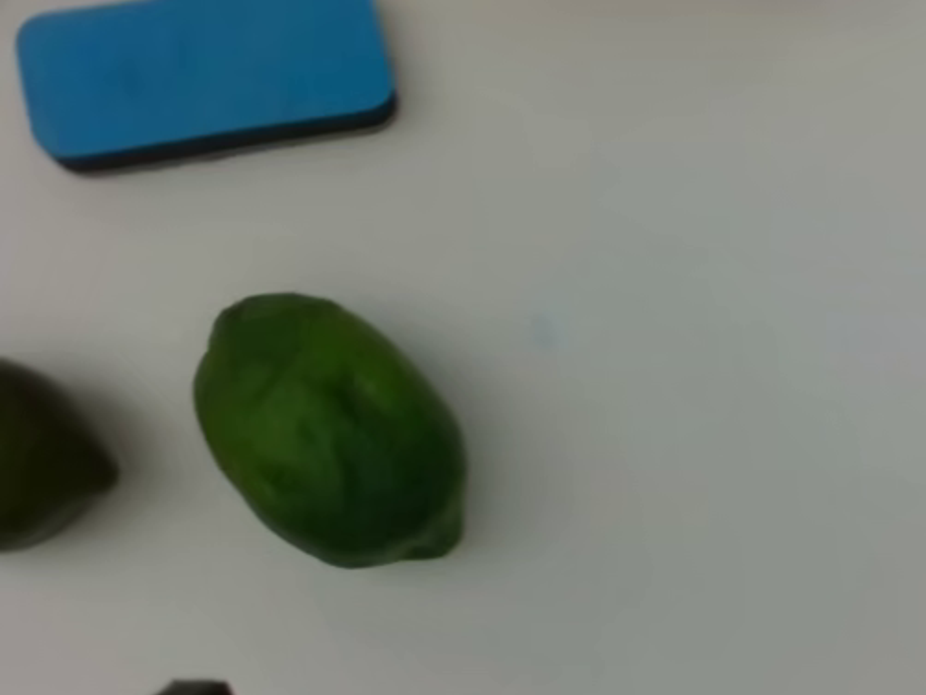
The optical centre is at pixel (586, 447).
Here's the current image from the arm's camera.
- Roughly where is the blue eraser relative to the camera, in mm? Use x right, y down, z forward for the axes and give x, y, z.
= (-133, -112, 339)
